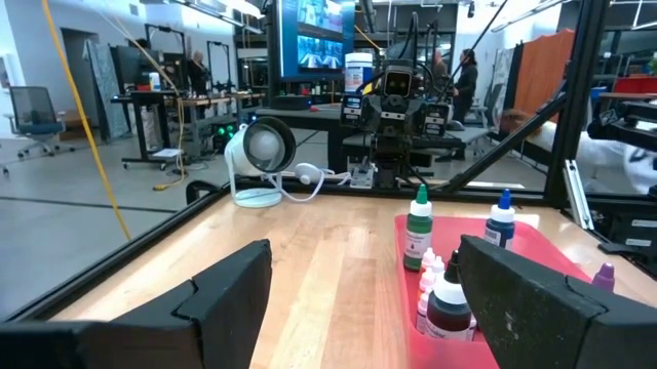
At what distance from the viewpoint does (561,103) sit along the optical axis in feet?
2.029

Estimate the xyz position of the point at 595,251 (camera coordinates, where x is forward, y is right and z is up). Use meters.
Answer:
(0.502, 0.404, -0.098)

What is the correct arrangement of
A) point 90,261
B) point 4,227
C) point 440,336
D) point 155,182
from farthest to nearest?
point 155,182
point 4,227
point 90,261
point 440,336

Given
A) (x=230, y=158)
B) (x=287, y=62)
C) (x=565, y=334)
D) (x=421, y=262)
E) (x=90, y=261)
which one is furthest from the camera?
(x=90, y=261)

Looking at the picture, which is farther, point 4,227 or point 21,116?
point 21,116

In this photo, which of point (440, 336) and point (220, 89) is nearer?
point (440, 336)

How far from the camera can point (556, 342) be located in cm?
6.5

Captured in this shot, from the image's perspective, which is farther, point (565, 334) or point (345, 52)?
point (345, 52)

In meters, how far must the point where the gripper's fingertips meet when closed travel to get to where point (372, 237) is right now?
0.442

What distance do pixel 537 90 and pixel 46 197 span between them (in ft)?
14.792

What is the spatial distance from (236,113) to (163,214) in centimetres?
234.7

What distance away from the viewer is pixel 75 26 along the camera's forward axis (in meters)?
4.161

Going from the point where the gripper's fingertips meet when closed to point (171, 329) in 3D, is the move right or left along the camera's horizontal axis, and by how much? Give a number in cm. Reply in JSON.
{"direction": "left", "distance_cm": 3.6}

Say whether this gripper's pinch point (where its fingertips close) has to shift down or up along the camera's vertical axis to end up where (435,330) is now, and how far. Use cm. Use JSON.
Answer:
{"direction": "down", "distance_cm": 10.6}

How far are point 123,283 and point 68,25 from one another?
5240 mm

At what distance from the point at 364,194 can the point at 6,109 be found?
4.887 metres

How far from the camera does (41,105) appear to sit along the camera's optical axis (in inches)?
148.58

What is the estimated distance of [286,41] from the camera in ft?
3.712

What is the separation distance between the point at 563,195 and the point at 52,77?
5.454m

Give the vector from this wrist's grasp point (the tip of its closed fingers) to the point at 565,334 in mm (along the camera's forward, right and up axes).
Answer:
(-47, 34, -9)

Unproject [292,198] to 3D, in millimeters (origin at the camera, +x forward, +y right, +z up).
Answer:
(700, -82, -22)

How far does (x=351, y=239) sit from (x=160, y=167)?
3569 millimetres

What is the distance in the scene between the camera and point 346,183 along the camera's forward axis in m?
0.788

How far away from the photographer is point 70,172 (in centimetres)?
336.4

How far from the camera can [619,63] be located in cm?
416.9

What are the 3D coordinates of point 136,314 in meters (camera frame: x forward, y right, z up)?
(0.060, -0.036, -0.023)

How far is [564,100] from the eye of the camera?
2.022ft
